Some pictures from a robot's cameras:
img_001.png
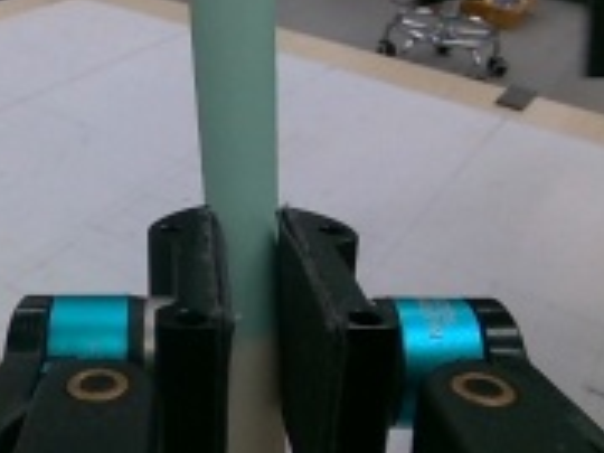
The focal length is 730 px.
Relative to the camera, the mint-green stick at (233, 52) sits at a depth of 103 mm.
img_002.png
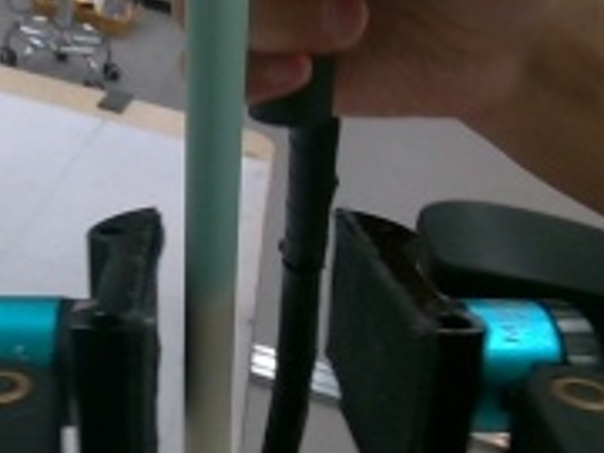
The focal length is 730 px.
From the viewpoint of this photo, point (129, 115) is 524 mm away.
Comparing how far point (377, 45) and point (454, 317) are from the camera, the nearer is point (454, 317).
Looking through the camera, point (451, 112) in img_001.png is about 512 mm away.
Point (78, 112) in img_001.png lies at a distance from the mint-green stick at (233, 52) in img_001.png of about 366 mm.
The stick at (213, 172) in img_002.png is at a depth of 89 mm.
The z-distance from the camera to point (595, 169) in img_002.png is 264 mm.
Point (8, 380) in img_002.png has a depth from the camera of 67 mm.
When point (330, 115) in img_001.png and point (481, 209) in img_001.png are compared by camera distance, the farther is point (330, 115) in img_001.png.
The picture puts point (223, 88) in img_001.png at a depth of 101 mm.
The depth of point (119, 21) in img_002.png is 2729 mm.
